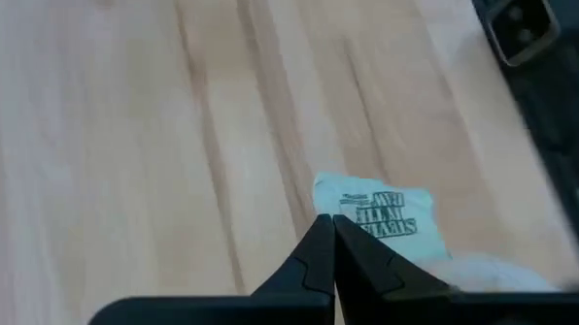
Which is farther from the spot the photo was taken from, the Stevia sachet located at (385, 220) or the spot at (471, 118)? -> the spot at (471, 118)
Camera distance of the spot at (127, 73)? I need it in millimeters. -> approximately 232 mm
Quick sanity check: the spot at (74, 160) more than 500 mm out from the camera? -> no
How far is the spot at (378, 281) from where the picture was taken? I need it in millimeters. -> approximately 62 mm
The Stevia sachet located at (385, 220) is how far from the spot at (127, 73)? I need it in millimeters. -> approximately 212 mm
how far is it the spot at (471, 118) to the spot at (74, 160)
I need it in millimeters. -> approximately 277 mm
how far is it the spot at (378, 281) to the spot at (3, 161)
I need it in millimeters. -> approximately 266 mm
Guess how far the spot at (16, 247) is from the lens. I need it in millimeters. -> approximately 205 mm
